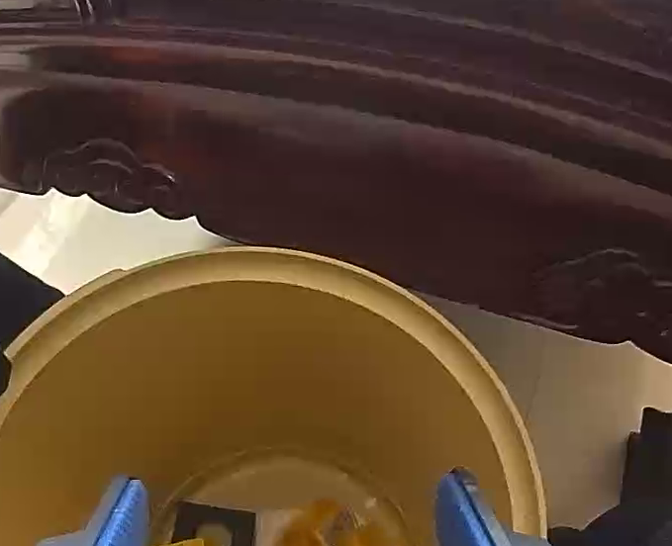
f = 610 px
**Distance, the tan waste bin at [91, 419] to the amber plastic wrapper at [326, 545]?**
Around 20.1 centimeters.

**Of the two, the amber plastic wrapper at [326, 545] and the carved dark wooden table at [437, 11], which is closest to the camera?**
The carved dark wooden table.

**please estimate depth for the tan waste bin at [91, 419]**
Around 34.7 centimeters.

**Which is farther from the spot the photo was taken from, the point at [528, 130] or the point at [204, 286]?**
The point at [204, 286].

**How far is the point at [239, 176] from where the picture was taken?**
Around 30.4 centimeters.

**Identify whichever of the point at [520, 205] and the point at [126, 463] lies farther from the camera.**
The point at [126, 463].

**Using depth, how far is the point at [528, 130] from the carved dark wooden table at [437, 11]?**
Around 6.0 centimeters.

